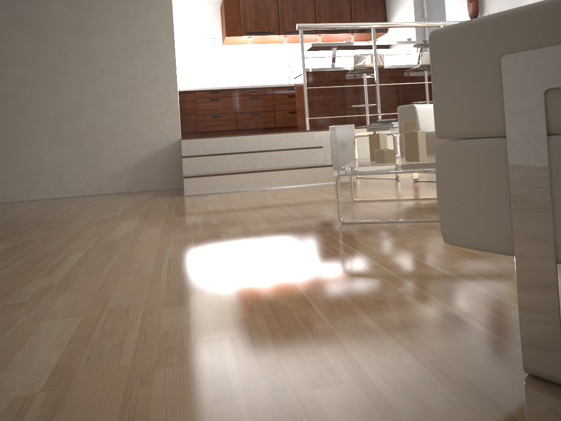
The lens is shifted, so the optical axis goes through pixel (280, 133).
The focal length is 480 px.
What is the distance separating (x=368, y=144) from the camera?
15.7ft

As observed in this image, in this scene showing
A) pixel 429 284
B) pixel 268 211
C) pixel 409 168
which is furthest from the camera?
pixel 268 211

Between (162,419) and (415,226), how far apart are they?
1.45m

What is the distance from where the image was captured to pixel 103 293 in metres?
1.34

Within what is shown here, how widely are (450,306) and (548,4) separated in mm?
676

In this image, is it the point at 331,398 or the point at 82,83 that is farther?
the point at 82,83

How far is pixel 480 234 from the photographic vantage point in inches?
31.4

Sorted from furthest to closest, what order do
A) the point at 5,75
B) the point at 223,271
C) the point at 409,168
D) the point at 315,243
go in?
the point at 5,75, the point at 409,168, the point at 315,243, the point at 223,271

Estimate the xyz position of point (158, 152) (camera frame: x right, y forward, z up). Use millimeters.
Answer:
(-1118, 4379, -173)

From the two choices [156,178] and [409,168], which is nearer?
[409,168]

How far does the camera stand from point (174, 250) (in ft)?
5.96

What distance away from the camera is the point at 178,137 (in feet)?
14.5

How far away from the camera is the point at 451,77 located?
83 centimetres

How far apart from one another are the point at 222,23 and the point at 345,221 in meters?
6.41

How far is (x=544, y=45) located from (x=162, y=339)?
2.90 ft

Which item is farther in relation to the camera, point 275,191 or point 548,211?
point 275,191

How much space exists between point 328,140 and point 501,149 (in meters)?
3.94

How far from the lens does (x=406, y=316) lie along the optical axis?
3.36ft

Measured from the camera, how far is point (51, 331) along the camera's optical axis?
3.52ft

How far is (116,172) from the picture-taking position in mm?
4301

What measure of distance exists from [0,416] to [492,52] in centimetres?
95

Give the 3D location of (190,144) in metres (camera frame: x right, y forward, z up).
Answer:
(-0.79, 4.19, -0.10)

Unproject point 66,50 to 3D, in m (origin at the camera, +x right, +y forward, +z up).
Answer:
(-1.89, 4.24, 0.74)
